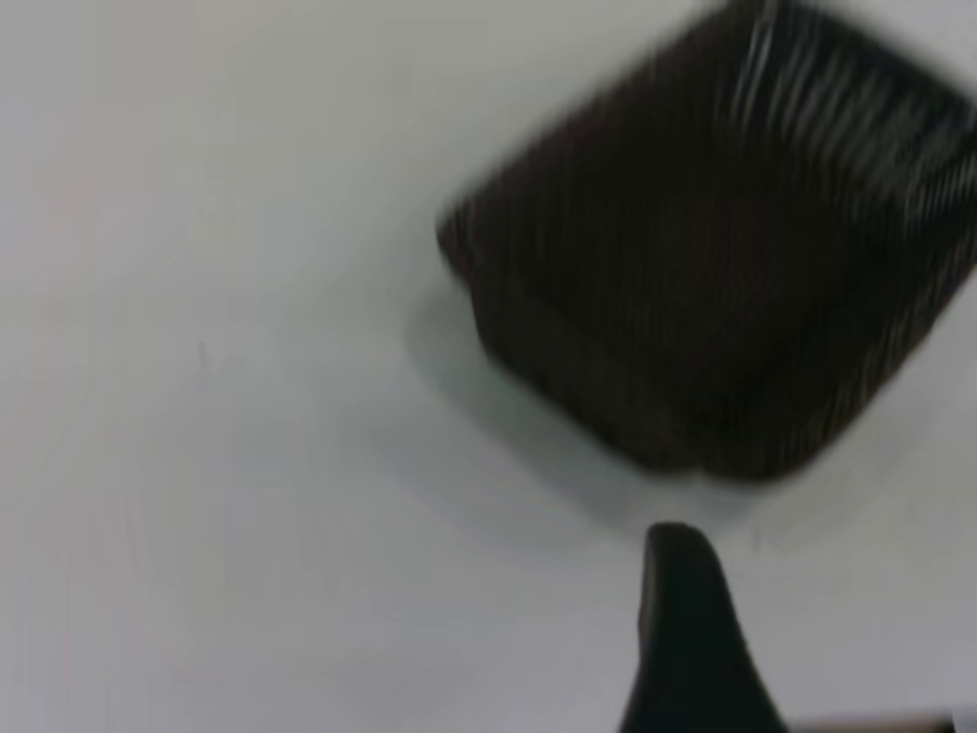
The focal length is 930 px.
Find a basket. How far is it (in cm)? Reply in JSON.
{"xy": [718, 260], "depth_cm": 53.4}
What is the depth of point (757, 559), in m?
0.46
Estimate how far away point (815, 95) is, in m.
0.53
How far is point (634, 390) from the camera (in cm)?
38.8
